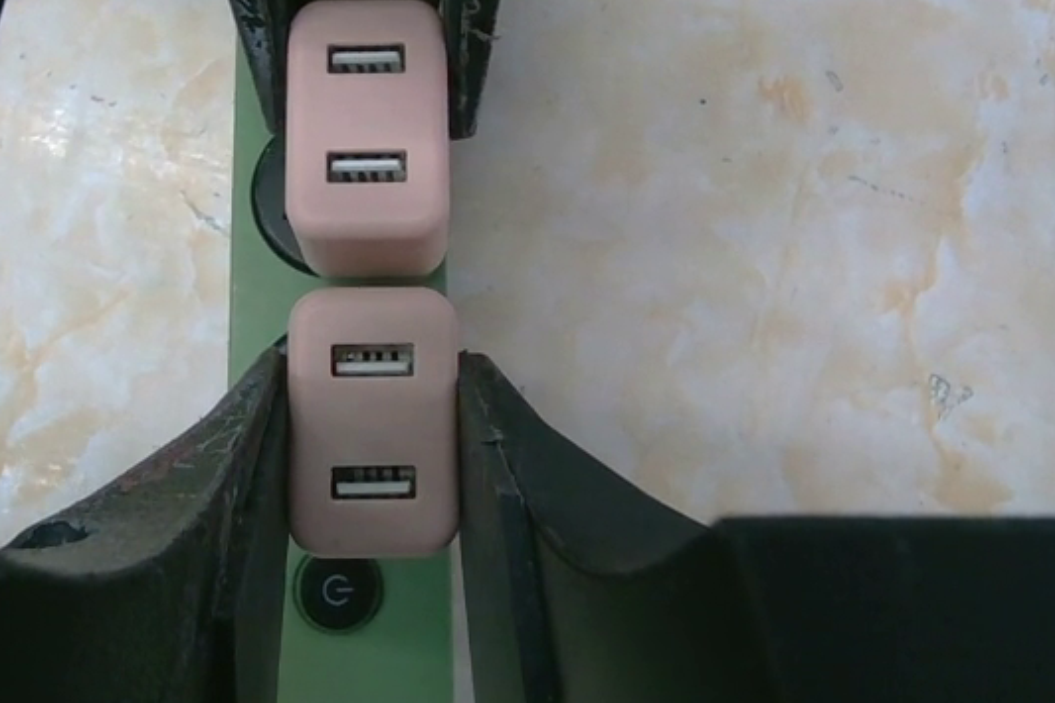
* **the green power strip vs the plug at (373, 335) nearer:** the plug
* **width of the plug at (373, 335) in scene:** 2.4 cm
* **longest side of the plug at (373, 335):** 3.9 cm
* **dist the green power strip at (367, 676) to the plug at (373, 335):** 8.4 cm
